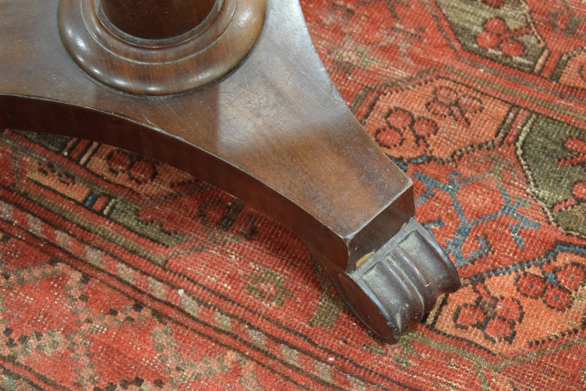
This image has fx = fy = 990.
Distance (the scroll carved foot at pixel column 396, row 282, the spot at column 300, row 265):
82 millimeters
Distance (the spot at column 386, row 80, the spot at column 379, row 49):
29 millimeters
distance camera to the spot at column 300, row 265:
642 millimeters
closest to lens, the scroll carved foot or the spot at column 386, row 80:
the scroll carved foot
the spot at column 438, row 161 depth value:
681 millimeters
